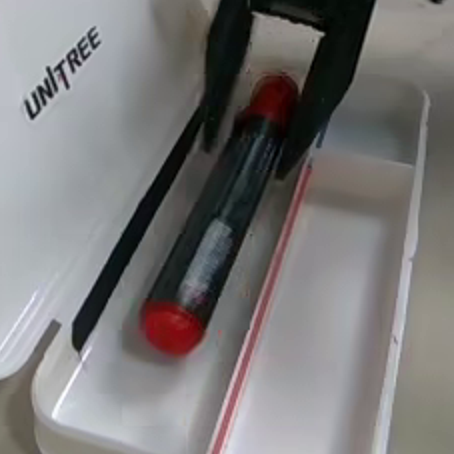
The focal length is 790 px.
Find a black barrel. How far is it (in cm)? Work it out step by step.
Position in the image: (227, 209)
Edges: (196, 203), (249, 226)
Size in pixels = √((249 − 196)² + (226 − 203)²) = 58 px
Real size ≈ 1.8 cm
Depth = focal length × real size / size in pixels = 790 × 1.8 / 58 = 24.5 cm
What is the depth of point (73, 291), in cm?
23.6
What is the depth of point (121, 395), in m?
0.212
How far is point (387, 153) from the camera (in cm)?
29.3
